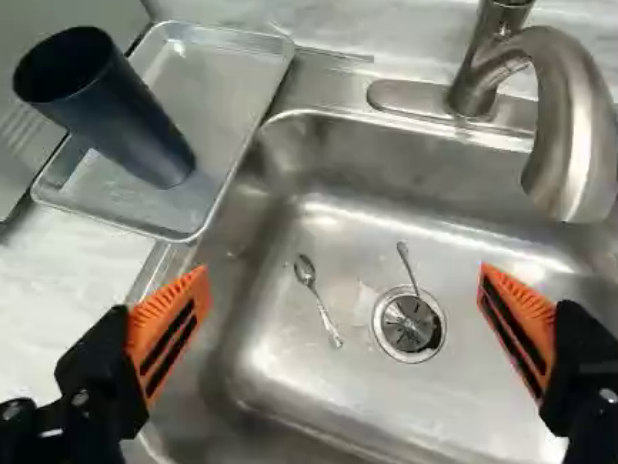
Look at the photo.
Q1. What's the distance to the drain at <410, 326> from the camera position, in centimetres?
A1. 53.5 centimetres

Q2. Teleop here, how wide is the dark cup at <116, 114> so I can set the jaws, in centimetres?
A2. 8.4 centimetres

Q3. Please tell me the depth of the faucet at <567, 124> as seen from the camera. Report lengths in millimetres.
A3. 191 millimetres

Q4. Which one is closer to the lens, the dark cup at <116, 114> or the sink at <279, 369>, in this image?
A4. The dark cup

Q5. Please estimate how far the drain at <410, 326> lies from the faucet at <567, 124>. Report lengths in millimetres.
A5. 423 millimetres

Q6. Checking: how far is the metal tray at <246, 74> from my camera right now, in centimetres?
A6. 49.2 centimetres

